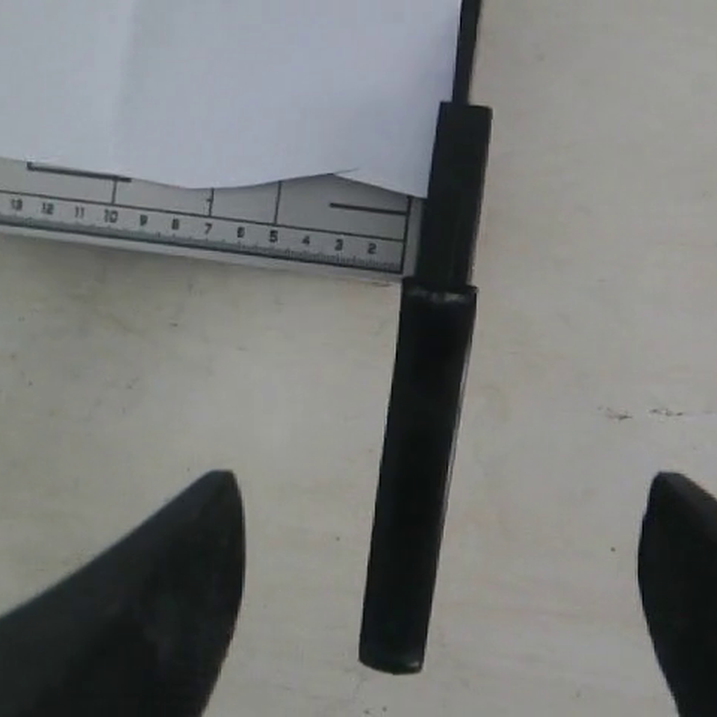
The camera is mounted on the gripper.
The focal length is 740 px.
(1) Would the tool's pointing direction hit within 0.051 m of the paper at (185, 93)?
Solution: nope
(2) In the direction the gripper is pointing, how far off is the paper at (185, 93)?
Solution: Something like 0.132 m.
